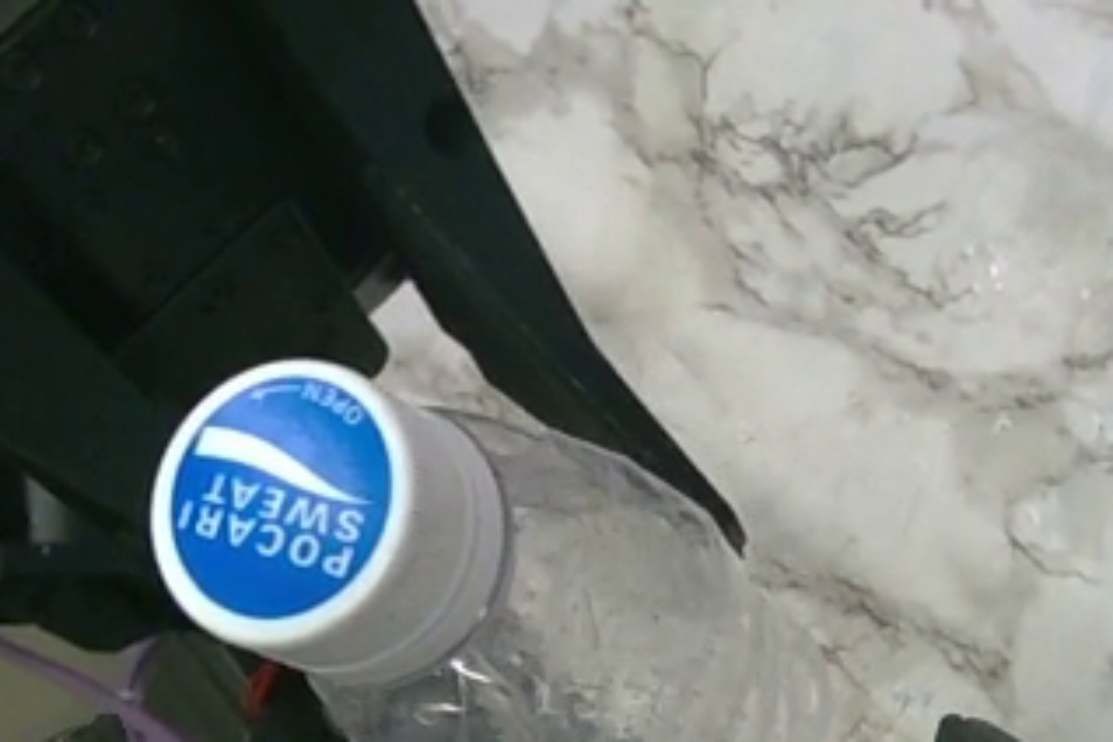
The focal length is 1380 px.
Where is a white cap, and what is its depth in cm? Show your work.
Pixel: (323, 516)
Edge pixels: (169, 446), (489, 605)
Span in pixels = sqrt((489 - 169)^2 + (605 - 446)^2) = 357 px
Actual span ≈ 3.6 cm
Distance = focal length * actual span / span in pixels = 1380 * 3.6 / 357 = 13.9 cm
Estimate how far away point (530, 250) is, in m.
0.21
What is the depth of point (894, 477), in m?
0.46
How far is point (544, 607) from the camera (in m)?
0.16
